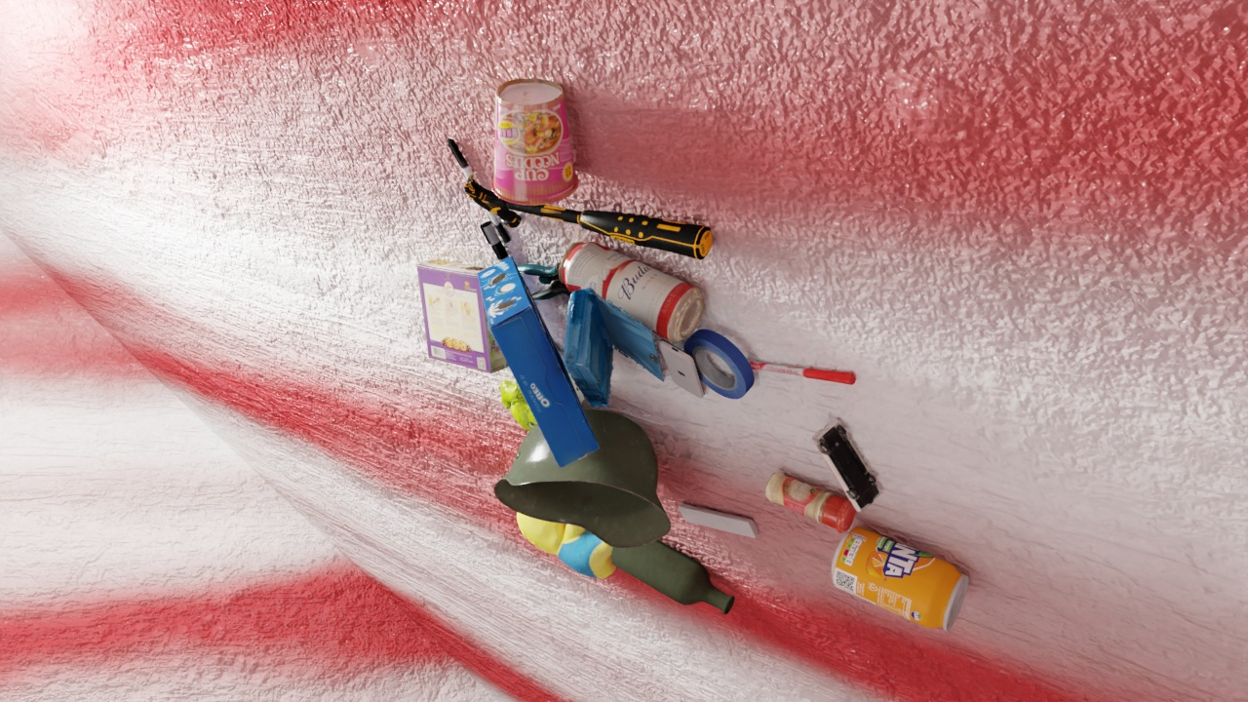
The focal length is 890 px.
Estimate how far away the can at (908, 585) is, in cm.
105.9
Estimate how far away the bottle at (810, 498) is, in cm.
110.1
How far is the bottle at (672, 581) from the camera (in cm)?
142.2
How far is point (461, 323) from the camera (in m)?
1.268
